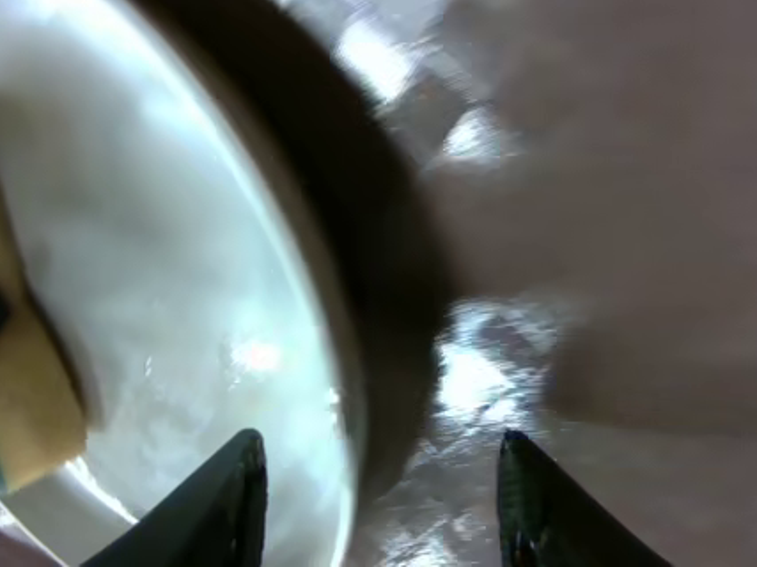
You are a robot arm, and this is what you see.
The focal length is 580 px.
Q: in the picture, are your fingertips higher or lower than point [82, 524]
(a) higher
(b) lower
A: (a) higher
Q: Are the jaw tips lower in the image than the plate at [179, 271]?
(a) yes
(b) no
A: (a) yes
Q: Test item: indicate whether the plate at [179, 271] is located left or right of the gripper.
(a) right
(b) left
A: (b) left
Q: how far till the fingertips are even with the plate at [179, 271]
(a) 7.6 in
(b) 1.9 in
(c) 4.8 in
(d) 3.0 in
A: (b) 1.9 in
